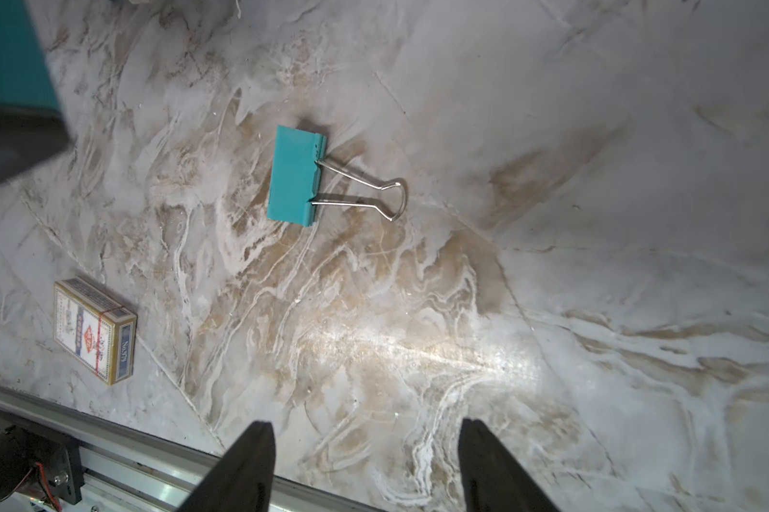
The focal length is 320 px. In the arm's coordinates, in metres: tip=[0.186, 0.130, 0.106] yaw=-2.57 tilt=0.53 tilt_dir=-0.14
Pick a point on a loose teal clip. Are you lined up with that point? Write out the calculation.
Loose teal clip: at (295, 181)
Spot straight below the gripper: (439, 330)
Offset right in the image ≈ -0.083 m
Offset up in the image ≈ 0.077 m
Image right, in the arm's axes = (cos(yaw), sin(yaw)) = (cos(-2.57), sin(-2.57)) = (-0.841, -0.541)
Image up, in the arm's axes = (-sin(yaw), cos(yaw)) = (0.541, -0.841)
Move = offset right × image right + offset up × image up = -0.083 × (-0.841, -0.541) + 0.077 × (0.541, -0.841) = (0.111, -0.020) m
Goal = tip + move = (0.186, 0.130) + (0.111, -0.020) = (0.297, 0.110) m
Distance to move = √(0.111² + (-0.020)²) = 0.113 m
Lined up (within 0.02 m)? 0.113 ≥ 0.02, so no
